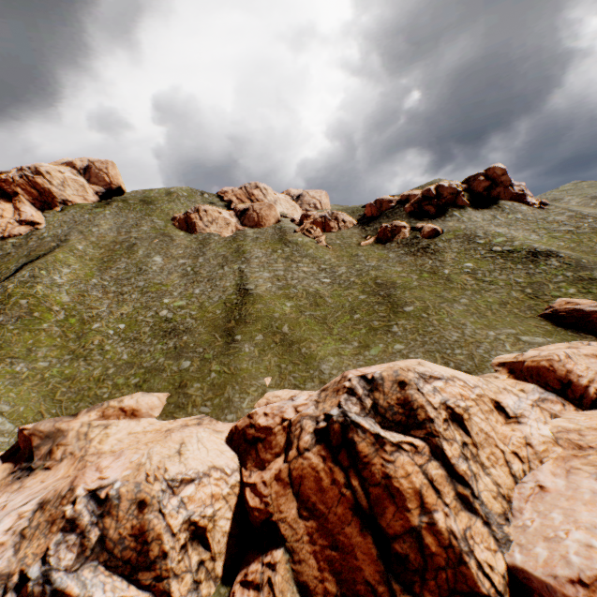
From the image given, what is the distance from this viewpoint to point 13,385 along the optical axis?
31087 millimetres

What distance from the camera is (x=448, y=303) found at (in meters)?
35.9

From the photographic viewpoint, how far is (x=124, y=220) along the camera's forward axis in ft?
234

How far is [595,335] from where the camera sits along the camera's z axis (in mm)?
28155

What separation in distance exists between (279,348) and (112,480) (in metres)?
19.5

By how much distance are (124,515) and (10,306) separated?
40.7m

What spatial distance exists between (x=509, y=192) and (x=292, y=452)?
215 ft

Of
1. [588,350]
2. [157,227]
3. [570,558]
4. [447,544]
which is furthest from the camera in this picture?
[157,227]

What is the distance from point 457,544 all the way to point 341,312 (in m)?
27.0

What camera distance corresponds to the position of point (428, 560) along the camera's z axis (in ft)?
45.4

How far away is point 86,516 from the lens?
50.6 ft

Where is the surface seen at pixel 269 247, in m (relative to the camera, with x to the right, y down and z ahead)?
(-5.64, -9.85, 58.45)

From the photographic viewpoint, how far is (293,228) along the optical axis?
6628cm

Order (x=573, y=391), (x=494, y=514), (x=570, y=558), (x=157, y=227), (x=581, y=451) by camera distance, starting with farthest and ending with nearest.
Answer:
(x=157, y=227) → (x=573, y=391) → (x=581, y=451) → (x=494, y=514) → (x=570, y=558)

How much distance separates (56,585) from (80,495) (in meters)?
3.51

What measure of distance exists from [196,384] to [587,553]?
2886cm

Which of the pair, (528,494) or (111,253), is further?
(111,253)

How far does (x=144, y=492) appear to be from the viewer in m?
16.0

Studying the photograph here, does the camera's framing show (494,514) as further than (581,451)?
No

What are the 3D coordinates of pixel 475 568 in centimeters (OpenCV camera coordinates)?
(785, 1196, 1328)

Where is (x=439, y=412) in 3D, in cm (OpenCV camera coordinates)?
(824, 670, 1758)

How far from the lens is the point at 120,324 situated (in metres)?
42.3

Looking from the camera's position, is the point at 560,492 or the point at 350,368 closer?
the point at 560,492
